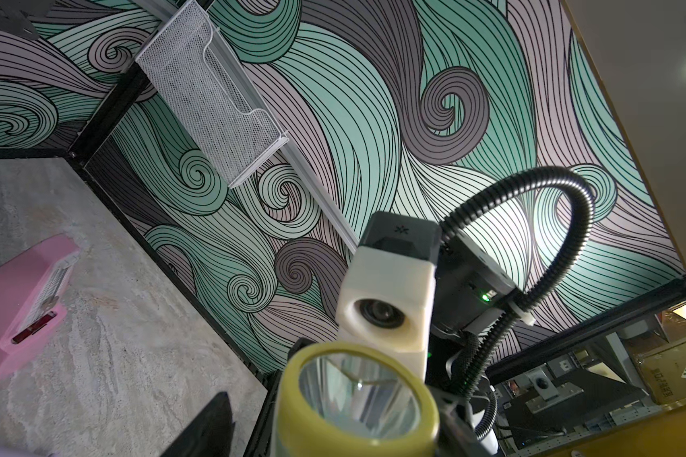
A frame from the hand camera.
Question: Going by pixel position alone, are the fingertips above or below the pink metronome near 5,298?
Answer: Below.

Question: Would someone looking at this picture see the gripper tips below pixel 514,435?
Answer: No.

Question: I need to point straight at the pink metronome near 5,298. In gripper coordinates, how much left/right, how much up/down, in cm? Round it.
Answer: Left 36 cm; down 10 cm.

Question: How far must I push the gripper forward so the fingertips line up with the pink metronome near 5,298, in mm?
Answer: About 186 mm.

